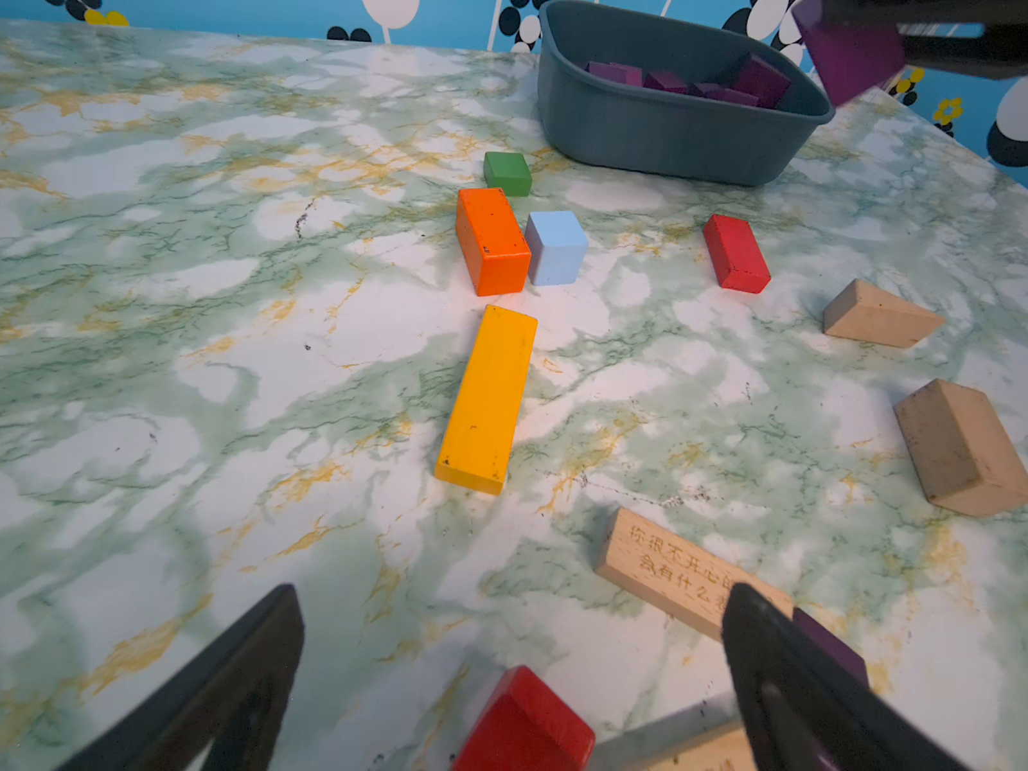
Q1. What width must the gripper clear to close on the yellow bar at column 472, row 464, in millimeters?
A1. Looks like 29 millimeters.

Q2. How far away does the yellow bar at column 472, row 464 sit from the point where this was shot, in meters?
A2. About 0.184 meters from the camera.

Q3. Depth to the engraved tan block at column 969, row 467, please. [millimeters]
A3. Roughly 213 millimeters from the viewpoint.

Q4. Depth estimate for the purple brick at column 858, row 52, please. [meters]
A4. Somewhere near 0.193 meters.

